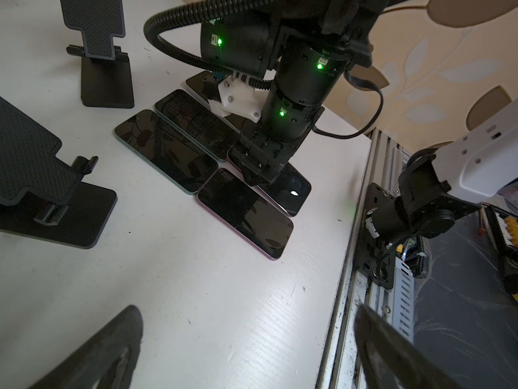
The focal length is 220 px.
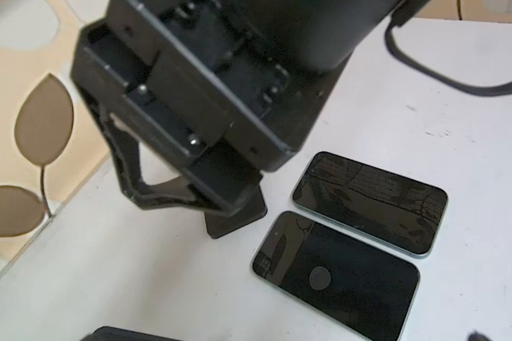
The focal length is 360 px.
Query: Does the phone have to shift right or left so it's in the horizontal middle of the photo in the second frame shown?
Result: left
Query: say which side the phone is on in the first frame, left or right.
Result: left
